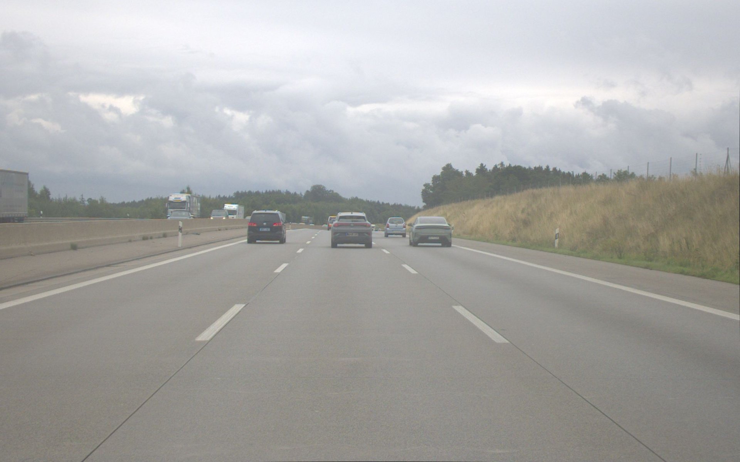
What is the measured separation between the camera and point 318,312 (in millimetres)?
19816

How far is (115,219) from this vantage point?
4941 cm

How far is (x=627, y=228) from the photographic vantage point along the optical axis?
63.0 meters

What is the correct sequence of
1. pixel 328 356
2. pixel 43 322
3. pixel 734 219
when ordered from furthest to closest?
pixel 734 219, pixel 43 322, pixel 328 356

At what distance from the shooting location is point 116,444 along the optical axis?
28.2ft

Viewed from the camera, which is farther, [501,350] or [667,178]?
[667,178]

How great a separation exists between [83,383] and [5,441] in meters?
2.90

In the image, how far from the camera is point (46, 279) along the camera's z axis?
28.1 meters

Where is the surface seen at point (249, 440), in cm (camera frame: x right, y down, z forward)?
(-78, 141, 876)

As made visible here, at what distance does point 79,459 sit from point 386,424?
2.46 meters

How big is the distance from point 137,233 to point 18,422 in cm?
4486

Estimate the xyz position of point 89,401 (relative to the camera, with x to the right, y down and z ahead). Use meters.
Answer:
(-2.23, 1.39, 10.58)

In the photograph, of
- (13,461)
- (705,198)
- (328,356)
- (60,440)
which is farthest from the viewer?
(705,198)

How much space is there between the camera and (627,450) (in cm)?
856

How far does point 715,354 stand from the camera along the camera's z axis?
14.4 meters

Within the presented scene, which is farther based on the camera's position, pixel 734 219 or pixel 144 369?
pixel 734 219

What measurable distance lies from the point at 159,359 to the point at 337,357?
6.02ft

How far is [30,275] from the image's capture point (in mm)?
28889

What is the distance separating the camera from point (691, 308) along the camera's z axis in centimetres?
2149

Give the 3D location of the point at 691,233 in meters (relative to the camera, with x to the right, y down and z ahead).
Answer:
(12.49, 0.27, 50.96)

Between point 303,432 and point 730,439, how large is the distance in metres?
2.93

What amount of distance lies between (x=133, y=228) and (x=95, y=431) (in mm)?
44994
